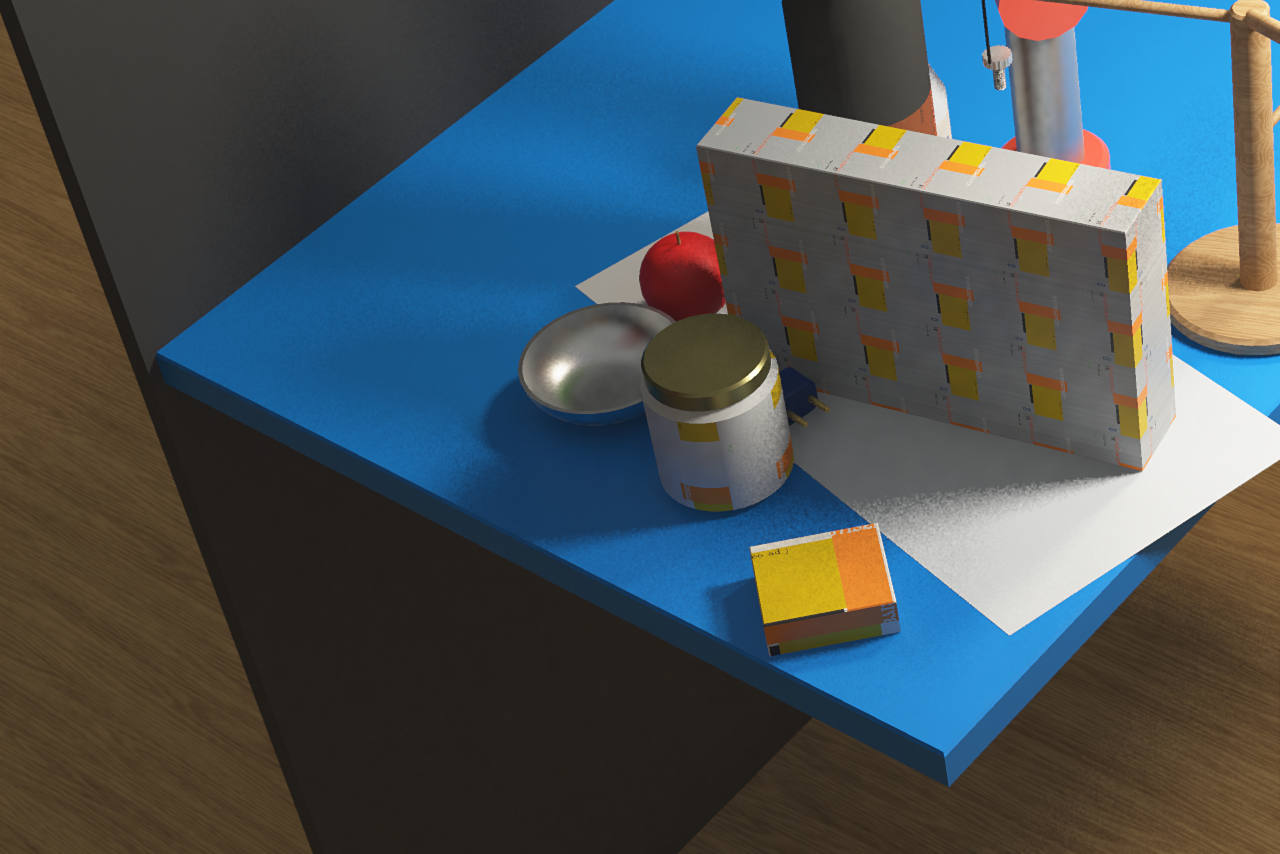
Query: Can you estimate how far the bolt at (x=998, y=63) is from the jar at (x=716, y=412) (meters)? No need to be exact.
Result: 0.3 m.
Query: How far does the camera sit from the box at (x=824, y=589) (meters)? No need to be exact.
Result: 1.7 m.
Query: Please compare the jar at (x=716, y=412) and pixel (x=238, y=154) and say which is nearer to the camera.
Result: The jar at (x=716, y=412).
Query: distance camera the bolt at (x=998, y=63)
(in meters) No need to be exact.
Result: 1.9 m.
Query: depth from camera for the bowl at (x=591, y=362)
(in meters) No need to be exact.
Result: 2.0 m.
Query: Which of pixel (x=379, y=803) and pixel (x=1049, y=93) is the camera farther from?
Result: Pixel (x=379, y=803).
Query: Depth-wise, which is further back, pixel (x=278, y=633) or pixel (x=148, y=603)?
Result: Pixel (x=148, y=603).
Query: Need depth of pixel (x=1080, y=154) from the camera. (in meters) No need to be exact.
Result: 2.0 m.
